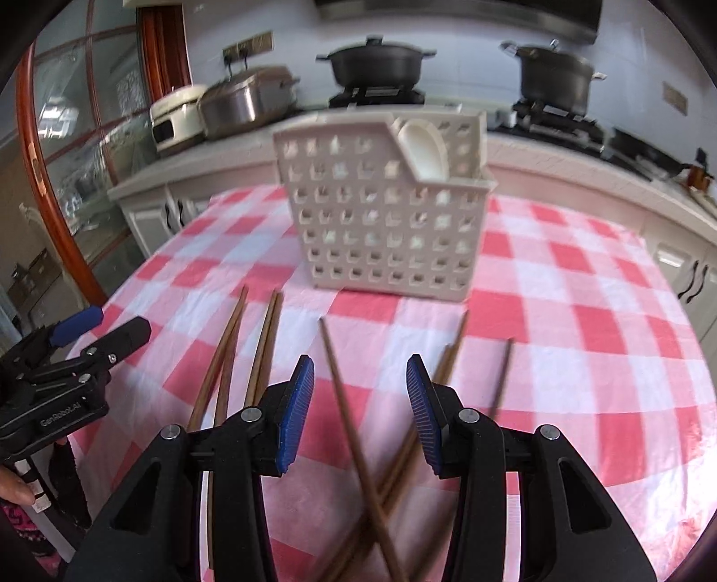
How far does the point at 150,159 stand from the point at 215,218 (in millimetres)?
1139

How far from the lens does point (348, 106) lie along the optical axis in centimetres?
53.7

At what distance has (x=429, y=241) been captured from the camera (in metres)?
0.190

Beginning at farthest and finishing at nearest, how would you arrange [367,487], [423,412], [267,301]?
[267,301], [367,487], [423,412]

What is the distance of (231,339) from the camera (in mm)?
216

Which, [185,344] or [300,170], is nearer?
[300,170]

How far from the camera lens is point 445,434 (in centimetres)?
7.1

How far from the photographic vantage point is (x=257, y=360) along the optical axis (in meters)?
0.196

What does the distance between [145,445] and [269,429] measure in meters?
0.174

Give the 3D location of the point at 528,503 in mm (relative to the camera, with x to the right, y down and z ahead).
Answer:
(47, 58, 50)

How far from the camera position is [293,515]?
11.7 cm

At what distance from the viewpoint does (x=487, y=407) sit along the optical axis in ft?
0.508

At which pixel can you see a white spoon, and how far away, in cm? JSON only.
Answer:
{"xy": [424, 152], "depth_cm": 20.5}

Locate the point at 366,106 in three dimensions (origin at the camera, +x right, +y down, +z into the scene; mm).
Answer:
(15, -439, 531)

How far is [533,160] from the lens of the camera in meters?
0.318

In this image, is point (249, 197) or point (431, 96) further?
point (431, 96)

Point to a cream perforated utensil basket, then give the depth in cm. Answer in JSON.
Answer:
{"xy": [385, 223], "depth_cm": 18.9}

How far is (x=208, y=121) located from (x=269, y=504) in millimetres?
899

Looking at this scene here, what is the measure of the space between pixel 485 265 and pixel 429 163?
0.119 meters
